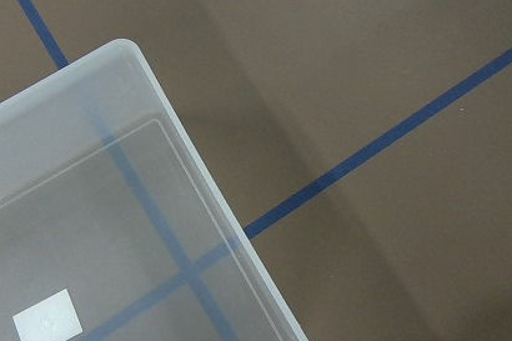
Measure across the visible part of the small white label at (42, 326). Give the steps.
Real span ~ 4.4 cm
Edge pixels: (21, 337), (74, 311)
Span in the image = sqrt((74 - 21)**2 + (337 - 311)**2) = 59 px
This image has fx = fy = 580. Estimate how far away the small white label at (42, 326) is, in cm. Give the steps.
Depth = focal length * real span / span in the image = 580 * 4.4 / 59 = 43.3 cm
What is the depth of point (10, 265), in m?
0.450
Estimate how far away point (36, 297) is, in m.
0.440
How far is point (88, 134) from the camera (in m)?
0.463
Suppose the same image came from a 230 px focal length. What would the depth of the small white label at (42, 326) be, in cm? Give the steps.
Depth = focal length * real span / span in the image = 230 * 4.4 / 59 = 17.2 cm
